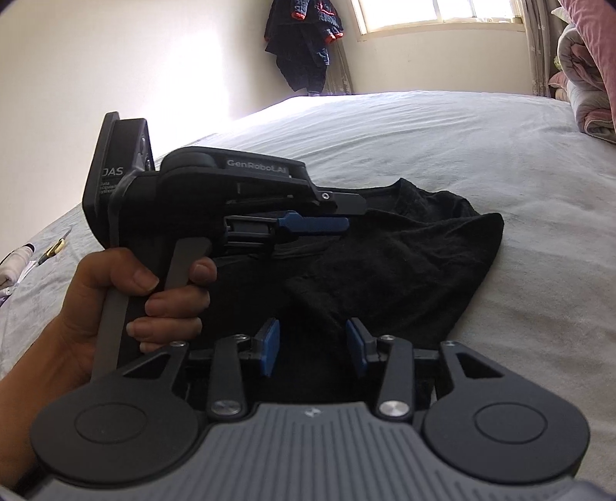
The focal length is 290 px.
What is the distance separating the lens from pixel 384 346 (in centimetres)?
9.5

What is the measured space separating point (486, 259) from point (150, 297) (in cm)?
21.4

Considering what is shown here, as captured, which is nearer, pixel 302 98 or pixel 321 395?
pixel 321 395

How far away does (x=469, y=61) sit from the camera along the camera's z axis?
4.976 feet

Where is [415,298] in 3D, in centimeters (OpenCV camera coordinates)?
(6.2, 2.5, 16.1)

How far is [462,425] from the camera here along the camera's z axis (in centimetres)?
4.7

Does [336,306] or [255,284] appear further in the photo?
[255,284]

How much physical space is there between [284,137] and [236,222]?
1.837 feet

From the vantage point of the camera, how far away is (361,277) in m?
0.187

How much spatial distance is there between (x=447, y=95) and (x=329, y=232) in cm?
102.2

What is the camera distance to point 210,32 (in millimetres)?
1575

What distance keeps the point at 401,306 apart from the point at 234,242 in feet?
0.399

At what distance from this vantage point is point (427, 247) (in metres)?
0.191

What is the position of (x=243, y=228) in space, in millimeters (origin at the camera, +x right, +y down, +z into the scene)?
(-48, -20, 202)

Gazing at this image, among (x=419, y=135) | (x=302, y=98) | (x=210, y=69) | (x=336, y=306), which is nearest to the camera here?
(x=336, y=306)

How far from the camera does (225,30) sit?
1.654m

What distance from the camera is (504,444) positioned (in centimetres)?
3.9

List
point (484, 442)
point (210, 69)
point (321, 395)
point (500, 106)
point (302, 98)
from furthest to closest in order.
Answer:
1. point (210, 69)
2. point (302, 98)
3. point (500, 106)
4. point (321, 395)
5. point (484, 442)

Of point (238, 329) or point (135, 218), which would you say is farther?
point (238, 329)

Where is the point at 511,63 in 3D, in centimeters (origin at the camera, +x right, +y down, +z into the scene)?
(142.2, -136.8, 129.8)

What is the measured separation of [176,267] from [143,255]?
22 millimetres

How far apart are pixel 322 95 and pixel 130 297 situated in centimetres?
253.4

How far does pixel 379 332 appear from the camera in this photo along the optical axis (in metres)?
0.141
